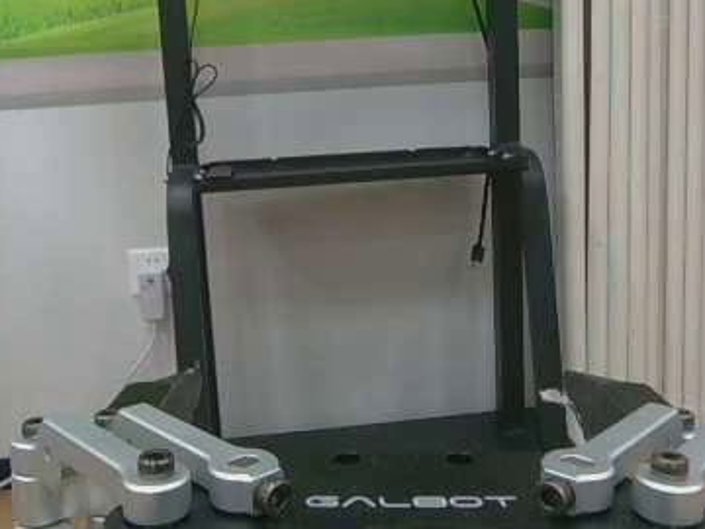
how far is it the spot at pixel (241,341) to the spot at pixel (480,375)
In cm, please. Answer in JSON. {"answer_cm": 44.9}
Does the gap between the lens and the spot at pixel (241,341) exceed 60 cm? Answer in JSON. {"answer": true}
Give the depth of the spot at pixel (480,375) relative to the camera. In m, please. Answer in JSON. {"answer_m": 1.456}
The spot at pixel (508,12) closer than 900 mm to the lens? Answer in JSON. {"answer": false}
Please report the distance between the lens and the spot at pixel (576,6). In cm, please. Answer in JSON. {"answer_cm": 117.7}
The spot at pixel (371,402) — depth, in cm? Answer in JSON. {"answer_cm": 144.9}
